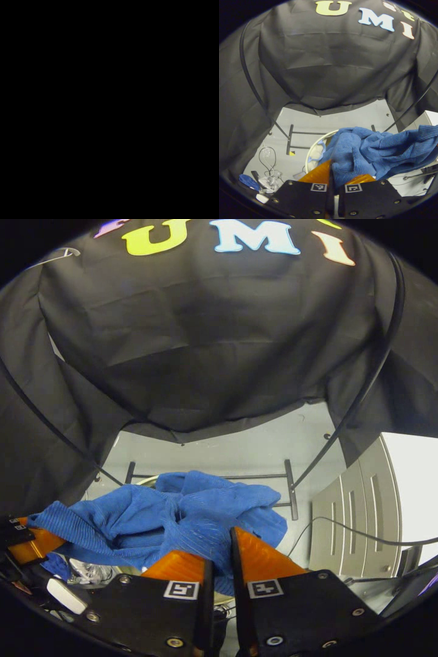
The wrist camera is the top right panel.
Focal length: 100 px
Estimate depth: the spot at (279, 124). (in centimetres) 88.8
